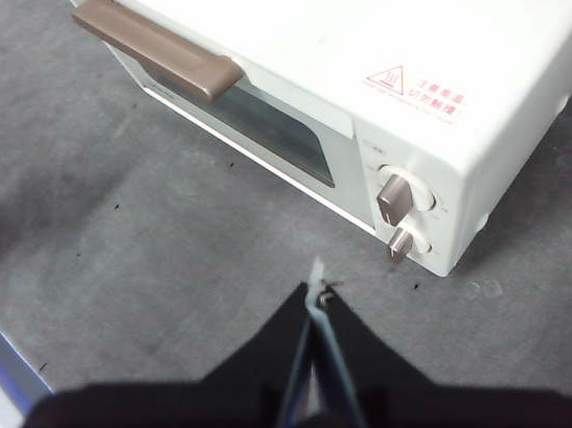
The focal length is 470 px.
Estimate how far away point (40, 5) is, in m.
0.632
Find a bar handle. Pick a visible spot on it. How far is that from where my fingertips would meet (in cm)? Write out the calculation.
Where the fingertips would meet: pixel (315, 293), depth ≈ 13.4 cm
Bar handle: pixel (199, 71), depth ≈ 27.0 cm
Ahead = object depth - fingertip depth = 27.0 - 13.4 = 13.6 cm
Right of the fingertips ≈ -6.6 cm
Down from the fingertips ≈ -10.1 cm
Straight-line distance = sqrt(ahead^2 + right^2 + down^2) = sqrt(13.6^2 + (-6.6)^2 + (-10.1)^2) = 18.2 cm
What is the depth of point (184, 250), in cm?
44.3
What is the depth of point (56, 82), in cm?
56.5
